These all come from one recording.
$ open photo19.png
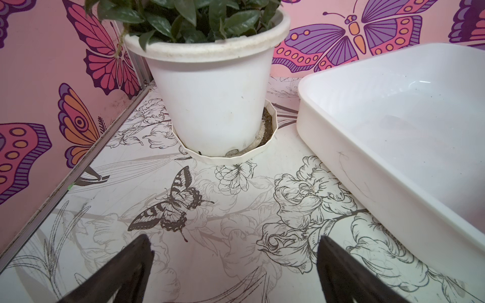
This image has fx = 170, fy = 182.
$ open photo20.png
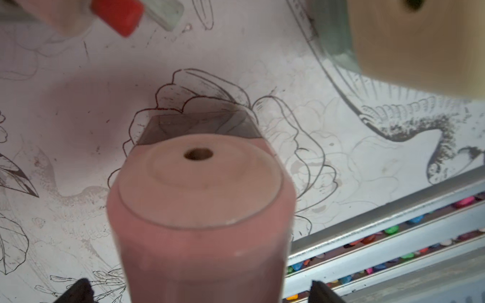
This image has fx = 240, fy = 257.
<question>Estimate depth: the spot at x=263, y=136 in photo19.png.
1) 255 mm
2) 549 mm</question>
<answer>1</answer>
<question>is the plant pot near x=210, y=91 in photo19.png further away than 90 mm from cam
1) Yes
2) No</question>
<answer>1</answer>
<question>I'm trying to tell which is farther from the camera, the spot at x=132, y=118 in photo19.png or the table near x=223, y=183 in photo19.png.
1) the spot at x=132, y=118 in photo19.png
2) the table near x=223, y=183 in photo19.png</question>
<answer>1</answer>
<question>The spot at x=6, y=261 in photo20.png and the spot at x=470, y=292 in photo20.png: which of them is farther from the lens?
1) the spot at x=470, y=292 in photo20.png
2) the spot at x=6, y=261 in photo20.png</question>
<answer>1</answer>
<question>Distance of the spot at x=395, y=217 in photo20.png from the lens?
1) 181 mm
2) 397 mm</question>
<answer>1</answer>
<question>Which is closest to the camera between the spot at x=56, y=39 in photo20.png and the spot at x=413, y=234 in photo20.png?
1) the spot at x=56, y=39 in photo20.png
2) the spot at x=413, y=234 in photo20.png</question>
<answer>1</answer>
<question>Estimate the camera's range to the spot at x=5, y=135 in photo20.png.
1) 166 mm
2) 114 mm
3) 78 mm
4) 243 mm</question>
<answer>2</answer>
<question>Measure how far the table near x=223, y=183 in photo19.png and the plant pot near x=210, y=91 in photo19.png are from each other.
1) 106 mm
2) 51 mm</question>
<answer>1</answer>
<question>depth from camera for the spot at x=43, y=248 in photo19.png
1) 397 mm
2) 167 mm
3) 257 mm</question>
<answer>2</answer>
